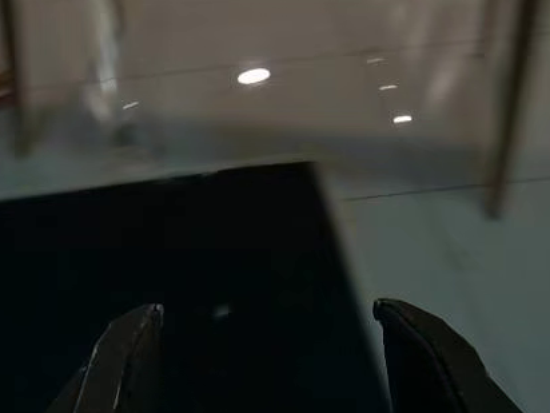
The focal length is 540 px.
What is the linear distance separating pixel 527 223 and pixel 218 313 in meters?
0.624

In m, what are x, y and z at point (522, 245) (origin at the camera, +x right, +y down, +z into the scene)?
(0.463, 0.075, 1.061)

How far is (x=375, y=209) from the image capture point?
1.121 meters

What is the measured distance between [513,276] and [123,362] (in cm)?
103.9

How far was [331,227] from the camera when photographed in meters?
1.084

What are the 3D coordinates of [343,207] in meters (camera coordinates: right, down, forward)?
(0.138, 0.004, 1.123)

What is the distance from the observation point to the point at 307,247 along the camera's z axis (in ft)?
3.436

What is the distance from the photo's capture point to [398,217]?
1.107 meters

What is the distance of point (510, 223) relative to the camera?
109.5cm

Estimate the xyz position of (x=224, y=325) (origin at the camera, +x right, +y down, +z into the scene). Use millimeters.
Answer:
(-86, 206, 929)

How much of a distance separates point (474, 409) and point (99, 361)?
2.16 inches

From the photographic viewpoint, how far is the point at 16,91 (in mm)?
1128

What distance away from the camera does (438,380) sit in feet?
0.264

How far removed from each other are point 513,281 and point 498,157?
226mm

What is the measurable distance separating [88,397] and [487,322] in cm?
96.7

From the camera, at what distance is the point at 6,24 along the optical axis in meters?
1.037

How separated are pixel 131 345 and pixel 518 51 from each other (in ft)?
3.225

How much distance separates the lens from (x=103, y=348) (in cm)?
8.7
